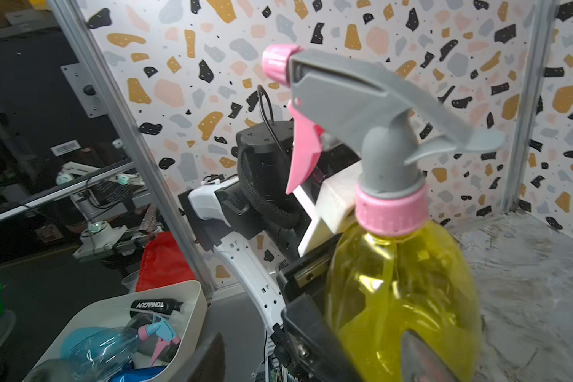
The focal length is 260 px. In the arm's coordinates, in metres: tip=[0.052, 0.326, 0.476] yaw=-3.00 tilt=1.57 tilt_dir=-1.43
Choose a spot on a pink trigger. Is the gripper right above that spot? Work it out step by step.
Pink trigger: at (307, 131)
Where the gripper would land: below the picture
Gap right in the picture ≈ 0.007 m
Gap up in the picture ≈ 0.062 m
Picture right, in the arm's axes = (cos(yaw), sin(yaw)) = (cos(-3.00), sin(-3.00)) = (-0.990, -0.141)
Picture up, in the arm's axes = (-sin(yaw), cos(yaw)) = (0.141, -0.990)
Move = gap right × picture right + gap up × picture up = 0.007 × (-0.990, -0.141) + 0.062 × (0.141, -0.990) = (0.002, -0.062) m
Goal = tip + move = (0.052, 0.326) + (0.002, -0.062) = (0.054, 0.264) m
Distance to move = √(0.002² + (-0.062)²) = 0.062 m
Lined up (within 0.02 m)? 0.062 ≥ 0.02, so no
